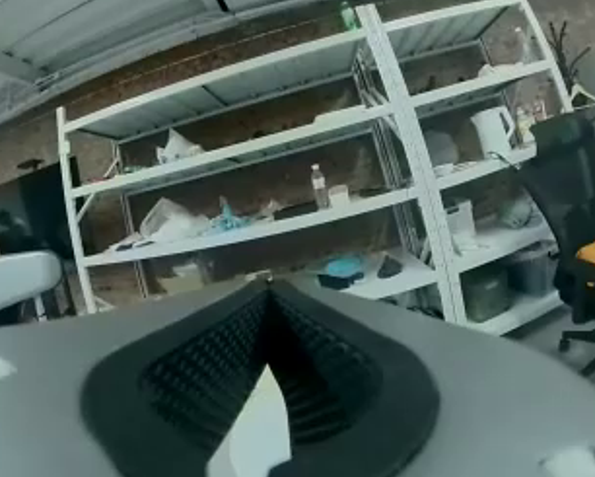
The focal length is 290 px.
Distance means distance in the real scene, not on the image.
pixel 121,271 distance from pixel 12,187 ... 1.12 m.
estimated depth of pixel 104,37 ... 1.82 m.
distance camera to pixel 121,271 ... 2.23 m.
